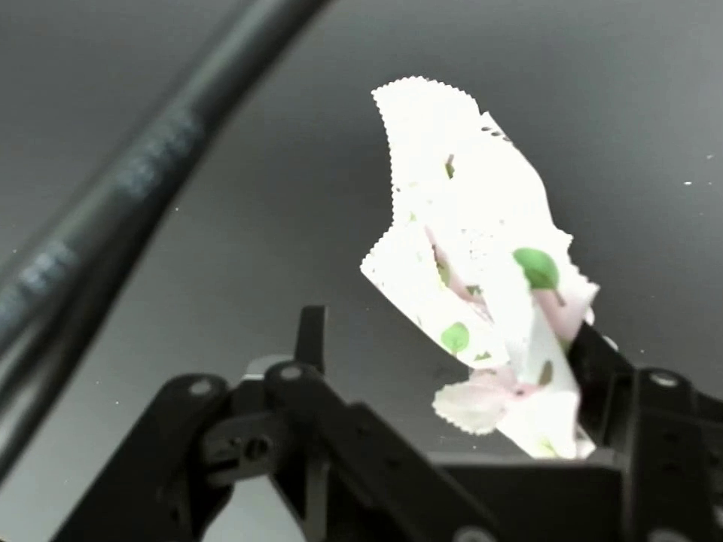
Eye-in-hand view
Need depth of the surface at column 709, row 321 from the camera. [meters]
0.273 m, roughly.
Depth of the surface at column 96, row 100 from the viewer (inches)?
Around 10.9 in.
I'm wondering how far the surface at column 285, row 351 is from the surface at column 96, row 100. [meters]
Looks like 0.167 m.
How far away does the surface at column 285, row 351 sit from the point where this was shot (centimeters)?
Maybe 32.1 cm.
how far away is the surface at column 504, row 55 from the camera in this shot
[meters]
Approximately 0.240 m.
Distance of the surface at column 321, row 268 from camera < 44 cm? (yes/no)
yes
